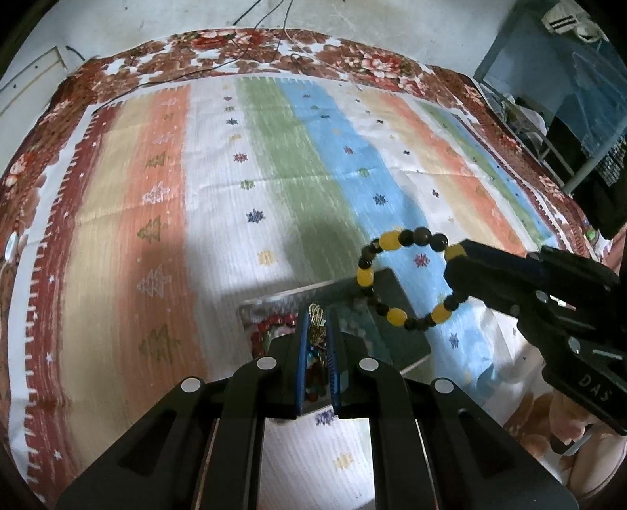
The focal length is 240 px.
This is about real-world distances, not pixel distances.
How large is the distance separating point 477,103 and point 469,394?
4.122 ft

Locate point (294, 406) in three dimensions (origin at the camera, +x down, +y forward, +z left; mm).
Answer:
(47, 66, 6)

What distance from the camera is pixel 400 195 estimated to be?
0.378 meters

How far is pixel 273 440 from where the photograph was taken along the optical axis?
6.67 inches

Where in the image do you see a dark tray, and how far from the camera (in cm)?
[396, 290], 21.3 cm

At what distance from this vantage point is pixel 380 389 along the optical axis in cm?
6.4

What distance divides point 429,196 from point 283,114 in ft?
1.074

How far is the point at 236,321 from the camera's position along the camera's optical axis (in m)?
0.223

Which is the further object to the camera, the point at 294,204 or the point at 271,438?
the point at 294,204

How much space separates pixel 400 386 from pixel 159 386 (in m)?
0.209

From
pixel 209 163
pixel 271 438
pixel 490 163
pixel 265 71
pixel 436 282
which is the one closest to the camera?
pixel 271 438

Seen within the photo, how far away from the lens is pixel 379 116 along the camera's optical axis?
20.84 inches

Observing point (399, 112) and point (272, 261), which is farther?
point (399, 112)

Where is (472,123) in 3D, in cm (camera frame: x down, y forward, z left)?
(-59.4, 80.3, -71.2)

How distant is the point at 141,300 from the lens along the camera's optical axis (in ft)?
0.666

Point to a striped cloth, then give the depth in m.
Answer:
[162, 243], 0.243 m

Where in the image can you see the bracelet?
[392,314]

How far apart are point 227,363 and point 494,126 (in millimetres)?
1307

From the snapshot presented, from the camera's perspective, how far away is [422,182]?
41.8 centimetres

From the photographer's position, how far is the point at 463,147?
60.3cm
